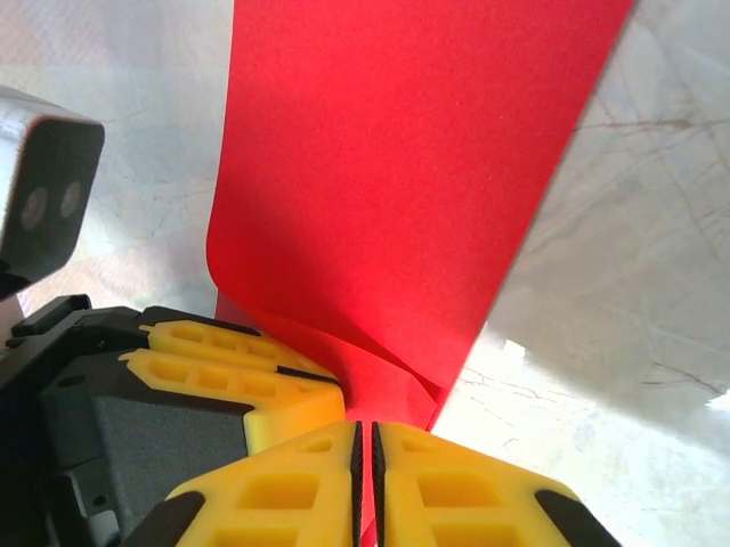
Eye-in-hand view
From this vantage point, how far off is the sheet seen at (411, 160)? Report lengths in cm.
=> 10.4
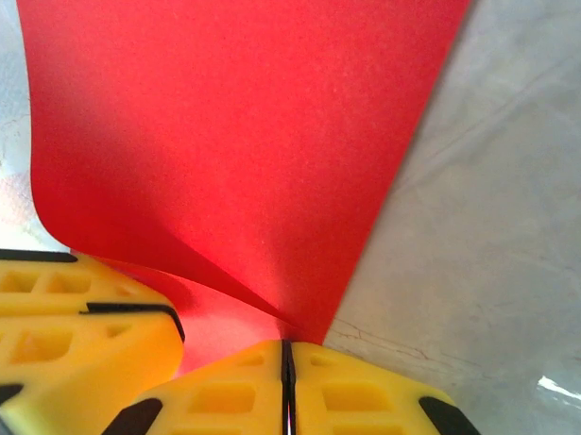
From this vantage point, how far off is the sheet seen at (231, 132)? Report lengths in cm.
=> 6.8
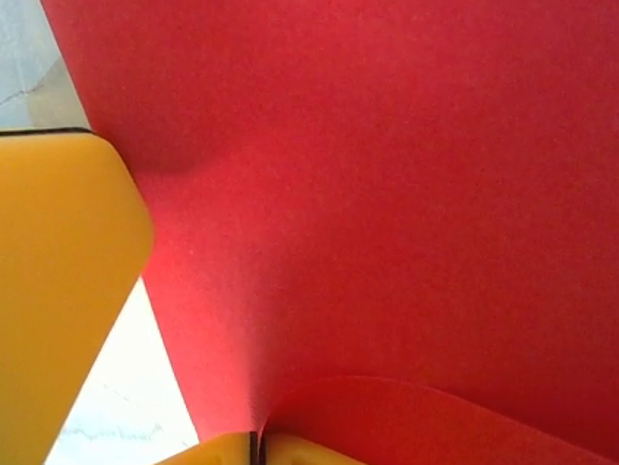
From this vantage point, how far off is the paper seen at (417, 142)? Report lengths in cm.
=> 5.6
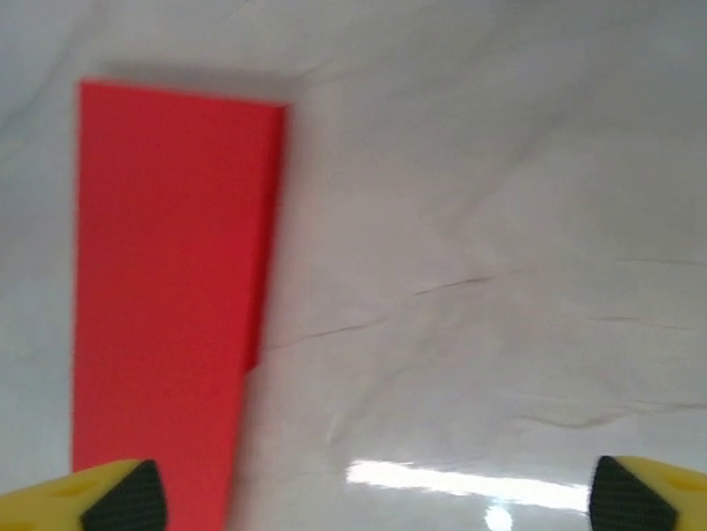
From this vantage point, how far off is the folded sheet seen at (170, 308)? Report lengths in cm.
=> 21.4
